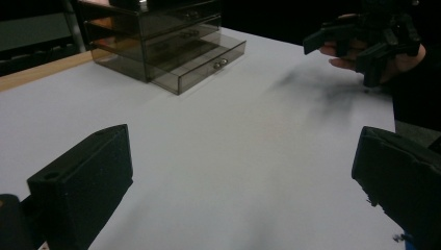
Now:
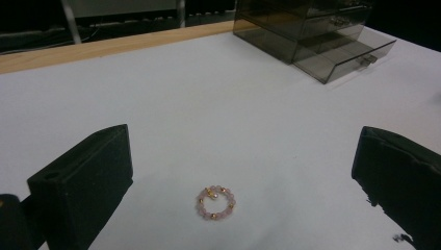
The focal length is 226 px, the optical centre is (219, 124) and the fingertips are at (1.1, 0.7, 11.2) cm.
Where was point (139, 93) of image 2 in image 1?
out of view
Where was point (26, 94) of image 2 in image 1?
out of view
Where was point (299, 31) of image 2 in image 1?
[142, 53]
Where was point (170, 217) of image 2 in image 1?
out of view
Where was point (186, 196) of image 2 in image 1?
out of view
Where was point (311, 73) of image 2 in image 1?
[167, 87]
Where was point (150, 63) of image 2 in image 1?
out of view
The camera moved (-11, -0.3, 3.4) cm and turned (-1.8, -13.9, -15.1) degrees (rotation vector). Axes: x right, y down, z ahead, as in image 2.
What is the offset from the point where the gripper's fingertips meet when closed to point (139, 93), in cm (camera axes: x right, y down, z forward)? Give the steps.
Match in image 1: out of view, so can't triangulate
Depth by eye ≈ 24.5 cm
Right of the camera = (x − centre x) × depth ÷ focal length = (139 − 219) × 24.5 ÷ 226 = -8.7 cm
Down from the camera = (y − centre y) × depth ÷ focal length = (93 − 124) × 24.5 ÷ 226 = -3.4 cm
Offset = (right, down, depth) − fingertips = (-8.7, -3.4, 24.5) − (1.1, 0.7, 11.2) = (-9.8, -4.1, 13.3) cm
Between the fingers? no
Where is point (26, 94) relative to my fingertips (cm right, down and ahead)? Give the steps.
Match in image 1: out of view, so can't triangulate
Depth by eye ≈ 21.9 cm
Right of the camera ≈ -18.9 cm
Down from the camera ≈ -3.0 cm
Offset = (right, down, depth) − fingertips = (-18.9, -3.0, 21.9) − (1.1, 0.7, 11.2) = (-20.0, -3.7, 10.7) cm
Between the fingers? no
